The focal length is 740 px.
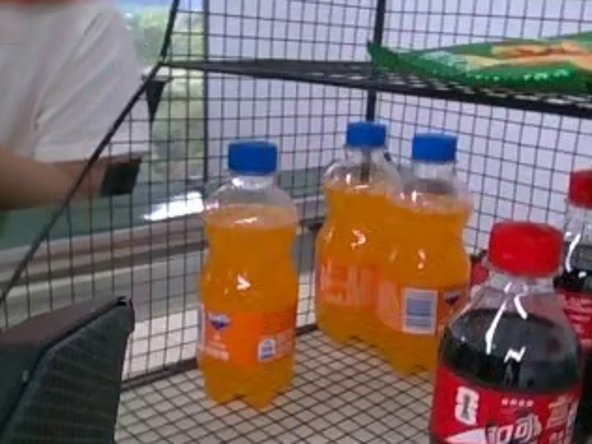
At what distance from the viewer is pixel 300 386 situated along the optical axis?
0.492 m

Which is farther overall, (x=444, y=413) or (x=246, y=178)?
(x=246, y=178)

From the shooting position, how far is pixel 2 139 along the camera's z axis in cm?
94.3

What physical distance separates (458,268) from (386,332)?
0.228ft

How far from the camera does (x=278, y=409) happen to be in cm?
46.5

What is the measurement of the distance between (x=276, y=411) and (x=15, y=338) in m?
0.399

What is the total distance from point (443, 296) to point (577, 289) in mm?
104

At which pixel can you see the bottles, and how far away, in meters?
[501,394], 0.316 meters

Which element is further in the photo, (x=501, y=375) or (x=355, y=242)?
(x=355, y=242)

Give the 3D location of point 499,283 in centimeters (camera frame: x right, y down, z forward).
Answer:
(9.3, 2.8, 33.3)

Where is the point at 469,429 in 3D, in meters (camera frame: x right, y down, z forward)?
(0.078, 0.094, 0.324)

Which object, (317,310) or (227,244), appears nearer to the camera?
(227,244)

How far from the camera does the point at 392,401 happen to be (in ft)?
1.558

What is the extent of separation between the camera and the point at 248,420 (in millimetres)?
452

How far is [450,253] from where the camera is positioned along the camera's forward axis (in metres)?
0.502

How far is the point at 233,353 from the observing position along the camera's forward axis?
44.8 centimetres

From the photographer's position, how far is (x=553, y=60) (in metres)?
0.304

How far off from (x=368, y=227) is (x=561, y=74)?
0.883ft
